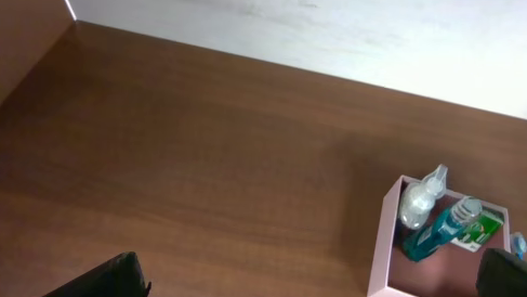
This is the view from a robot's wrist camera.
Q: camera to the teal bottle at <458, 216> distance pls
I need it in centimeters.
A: 49.7 centimeters
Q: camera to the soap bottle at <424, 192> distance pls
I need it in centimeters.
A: 52.0 centimeters
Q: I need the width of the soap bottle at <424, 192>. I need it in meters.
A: 0.045 meters
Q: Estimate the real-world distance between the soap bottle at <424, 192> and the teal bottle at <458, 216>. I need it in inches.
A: 2.2 inches
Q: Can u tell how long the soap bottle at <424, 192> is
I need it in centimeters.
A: 11.0 centimeters
